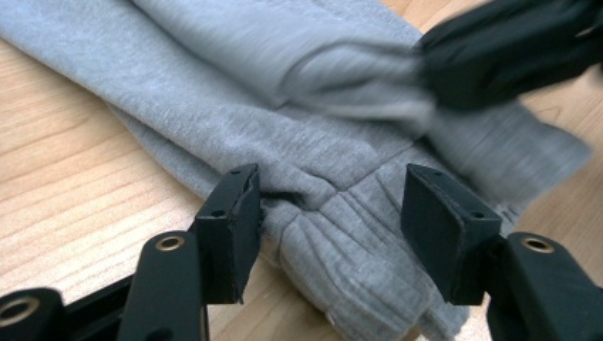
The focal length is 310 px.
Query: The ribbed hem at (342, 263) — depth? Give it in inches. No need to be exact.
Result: About 3 in.
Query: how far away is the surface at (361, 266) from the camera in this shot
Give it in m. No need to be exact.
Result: Estimated at 0.08 m.
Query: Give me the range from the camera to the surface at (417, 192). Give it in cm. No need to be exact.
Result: Roughly 8 cm from the viewpoint.
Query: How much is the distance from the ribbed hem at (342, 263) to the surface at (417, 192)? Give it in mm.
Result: About 28 mm apart.
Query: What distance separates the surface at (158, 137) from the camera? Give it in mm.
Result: Depth: 114 mm.
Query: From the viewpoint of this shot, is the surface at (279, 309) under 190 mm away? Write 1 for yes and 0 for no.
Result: 1
